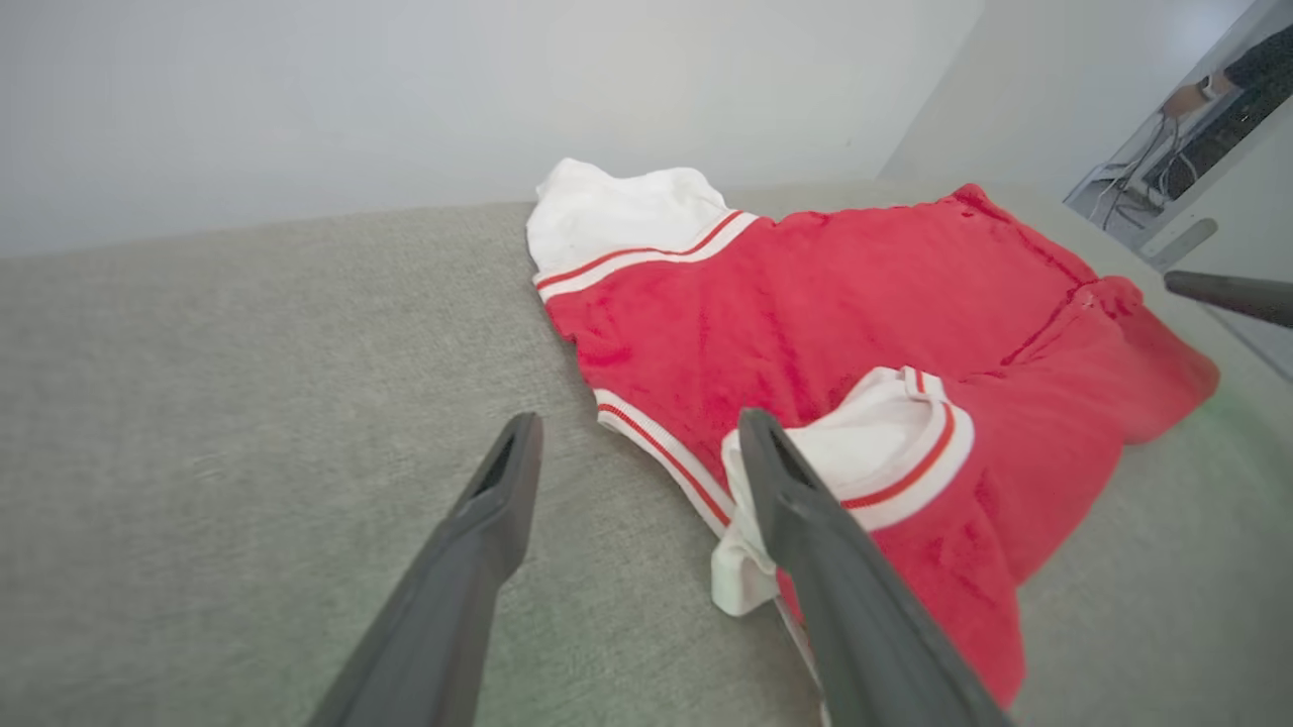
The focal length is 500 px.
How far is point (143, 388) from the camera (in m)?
0.202
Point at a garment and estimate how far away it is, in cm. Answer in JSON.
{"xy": [829, 302], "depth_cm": 30.7}
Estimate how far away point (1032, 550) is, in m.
0.213
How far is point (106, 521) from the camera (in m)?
0.166
